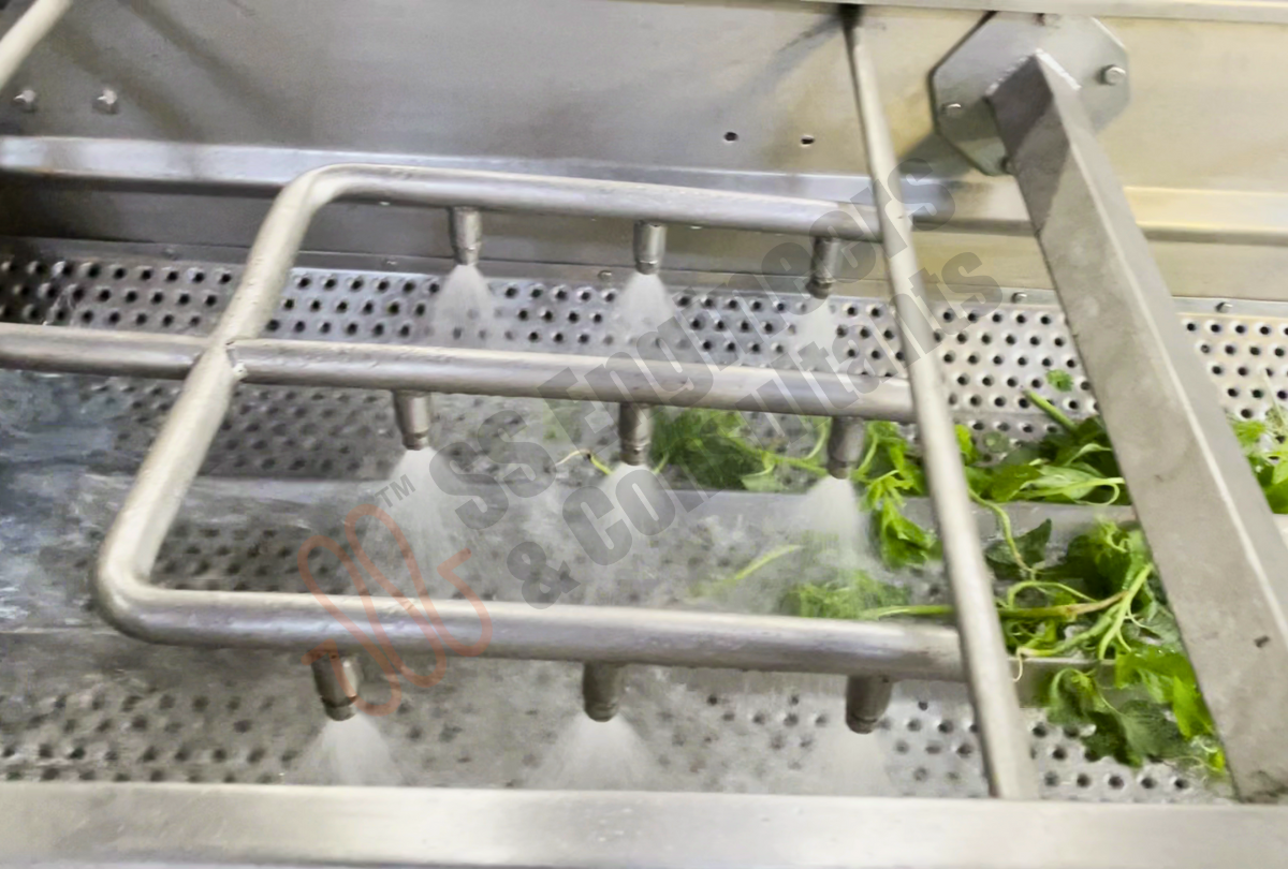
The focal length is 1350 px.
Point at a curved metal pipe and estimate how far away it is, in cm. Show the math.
Position in the image: (459, 617)
Opposite edges: (170, 417), (949, 630)
Apparent size = sqrt((949 - 170)**2 + (630 - 417)**2) = 808 px
Real size ~ 62.0 cm
Depth = focal length * real size / apparent size = 1350 * 62.0 / 808 = 103.6 cm
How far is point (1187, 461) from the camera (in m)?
1.159
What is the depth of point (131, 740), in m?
1.489
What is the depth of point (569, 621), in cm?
102.8
